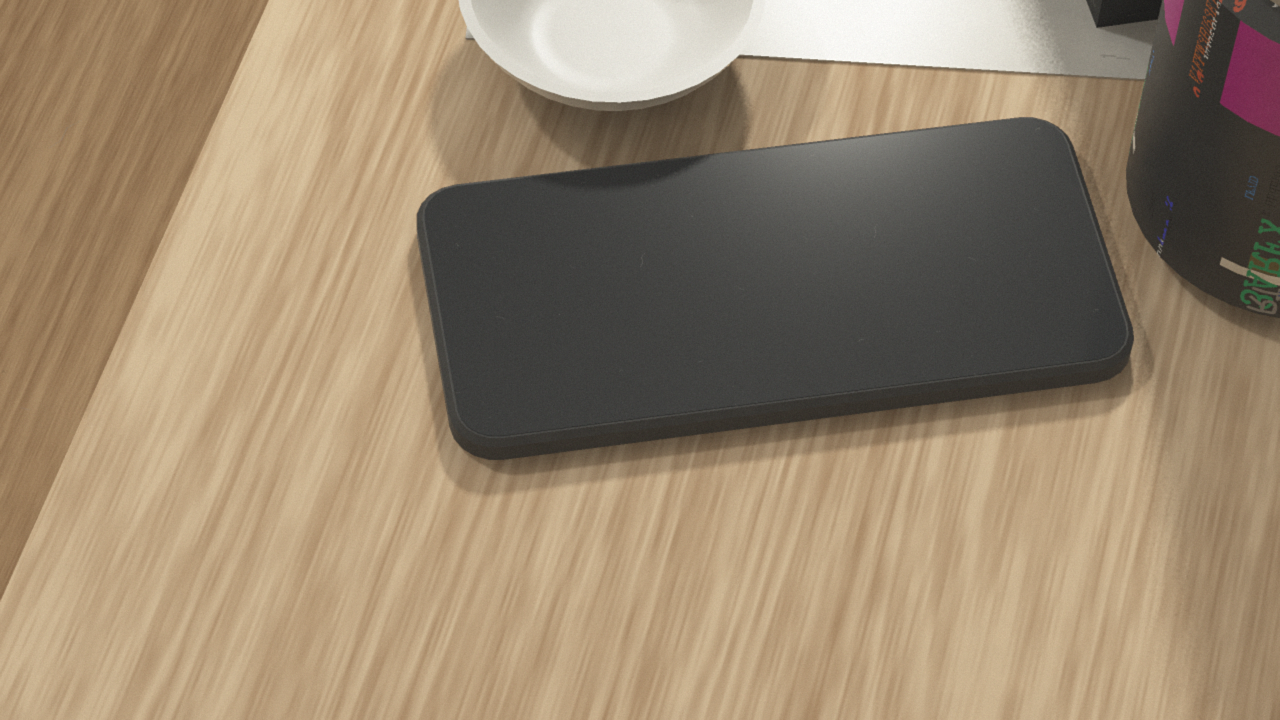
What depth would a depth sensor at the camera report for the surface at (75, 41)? About 179.5 centimetres from the camera.
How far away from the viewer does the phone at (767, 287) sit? 77.0 centimetres or so.
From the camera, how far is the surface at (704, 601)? That's 72.8 centimetres.
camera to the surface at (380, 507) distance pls I'd say 74.1 centimetres.
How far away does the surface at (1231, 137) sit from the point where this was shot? Close to 73.2 centimetres.
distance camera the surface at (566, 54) Close to 81.6 centimetres.
